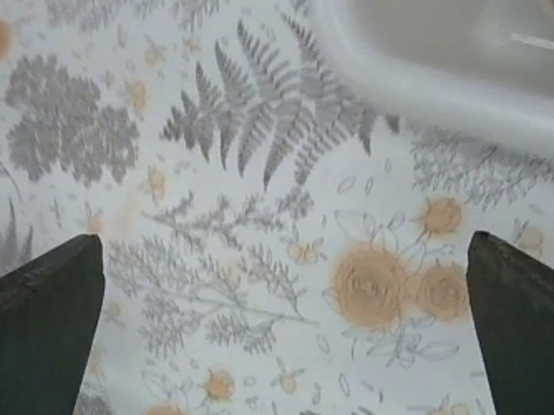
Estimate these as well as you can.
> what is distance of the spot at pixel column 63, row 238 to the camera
45.7 centimeters
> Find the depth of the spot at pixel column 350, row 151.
35.9 centimeters
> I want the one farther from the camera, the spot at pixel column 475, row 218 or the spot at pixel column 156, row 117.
the spot at pixel column 156, row 117
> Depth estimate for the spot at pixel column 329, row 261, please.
36.8 centimeters
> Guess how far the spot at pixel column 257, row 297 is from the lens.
39.0 centimeters
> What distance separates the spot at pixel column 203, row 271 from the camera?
40.6 centimeters
